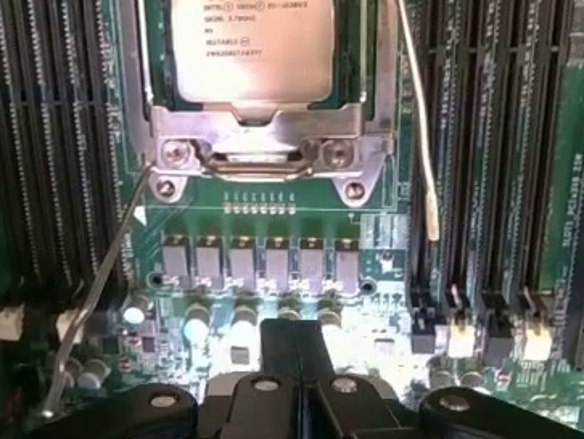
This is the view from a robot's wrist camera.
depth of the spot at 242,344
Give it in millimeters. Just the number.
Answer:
210
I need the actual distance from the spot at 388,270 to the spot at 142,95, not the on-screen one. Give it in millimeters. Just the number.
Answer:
90
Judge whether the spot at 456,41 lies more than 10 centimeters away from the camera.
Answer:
Yes.
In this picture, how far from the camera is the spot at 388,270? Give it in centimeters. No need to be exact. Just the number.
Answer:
20
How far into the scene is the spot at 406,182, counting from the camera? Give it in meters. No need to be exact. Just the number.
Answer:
0.18
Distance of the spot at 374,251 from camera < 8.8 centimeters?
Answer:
No.
